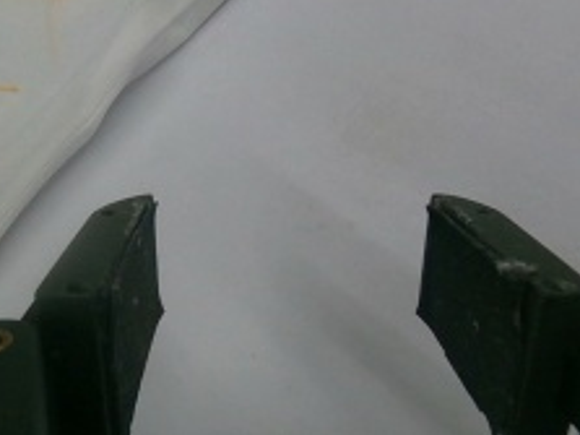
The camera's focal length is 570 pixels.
closest to lens, the surface at (557, 306) or the surface at (485, 97)	The surface at (557, 306).
farther from viewpoint the surface at (253, 350) vs the surface at (305, 105)	The surface at (305, 105).
the surface at (211, 87) distance to camera	7 inches.
measured depth of the surface at (365, 79)	7 inches.
depth reading for the surface at (292, 233)	6 inches.
